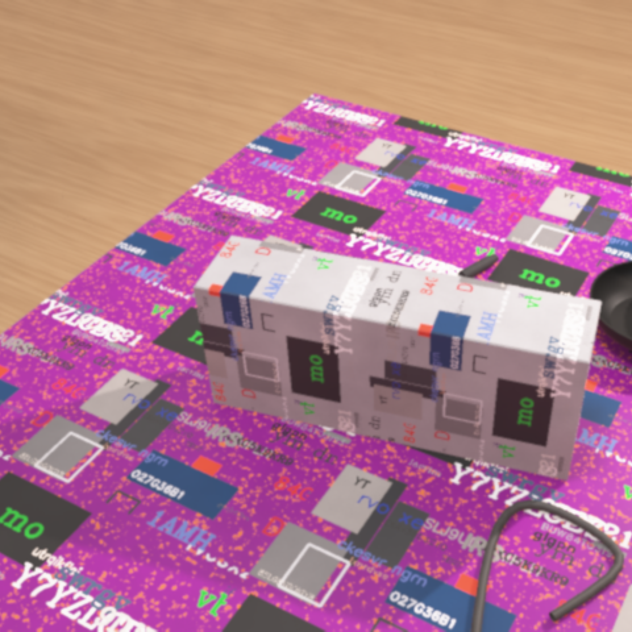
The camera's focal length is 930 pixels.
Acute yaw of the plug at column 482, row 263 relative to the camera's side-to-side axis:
38°
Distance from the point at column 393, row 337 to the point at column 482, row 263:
18.0 cm
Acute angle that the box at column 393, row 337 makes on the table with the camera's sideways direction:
20°
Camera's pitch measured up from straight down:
50°
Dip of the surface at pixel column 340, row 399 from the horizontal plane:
90°
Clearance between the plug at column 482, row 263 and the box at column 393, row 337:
9.2 cm
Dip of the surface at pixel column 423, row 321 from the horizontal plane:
1°
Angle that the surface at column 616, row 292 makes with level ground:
35°
